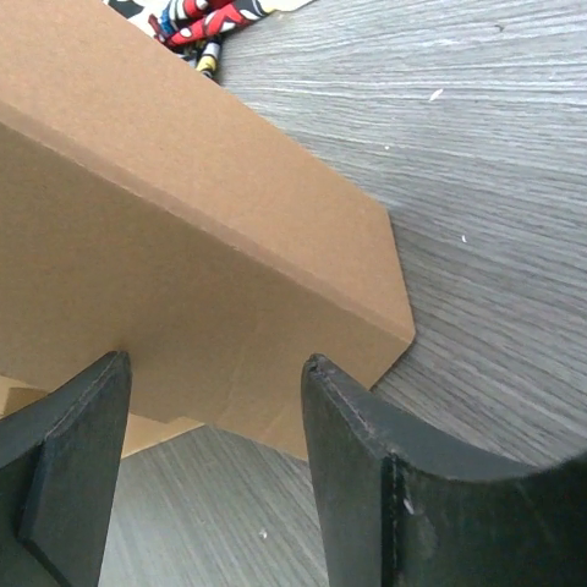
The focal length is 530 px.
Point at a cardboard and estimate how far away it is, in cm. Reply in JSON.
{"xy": [0, 210], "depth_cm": 11.4}
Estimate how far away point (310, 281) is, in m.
0.148
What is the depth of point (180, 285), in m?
0.137
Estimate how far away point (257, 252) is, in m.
0.137
